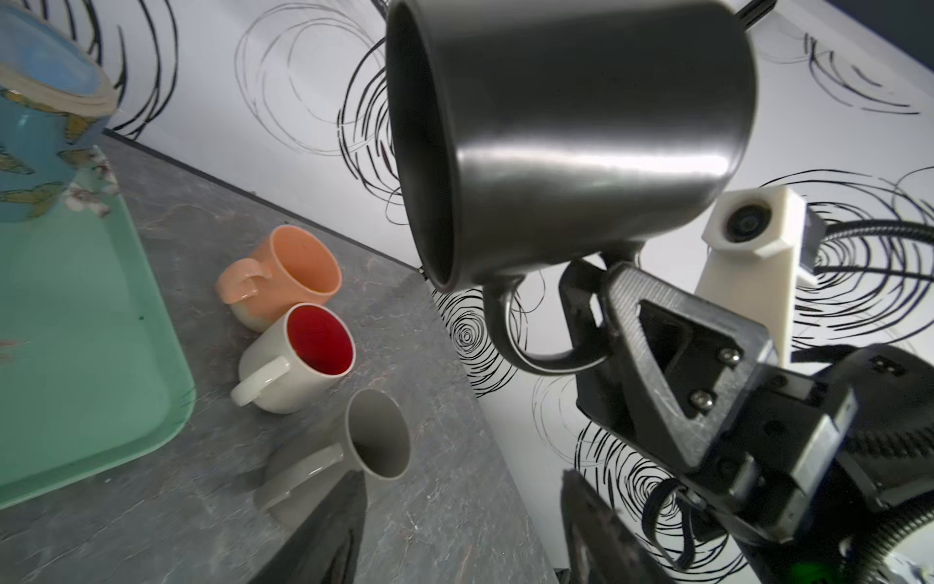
1. What's the grasp width for the mug at (x=296, y=378)?
a) 43 millimeters
b) 80 millimeters
b
2. distance camera the mug at (x=296, y=378)
a) 88 millimeters
b) 202 millimeters
c) 133 millimeters
d) 306 millimeters
d
3. camera to the green tray distance pls
a) 118 millimeters
b) 977 millimeters
c) 483 millimeters
d) 239 millimeters
d
4. Taking depth into account, what's the distance between the green tray at (x=95, y=375) and the mug at (x=296, y=378)?
a) 133 millimeters
b) 81 millimeters
a
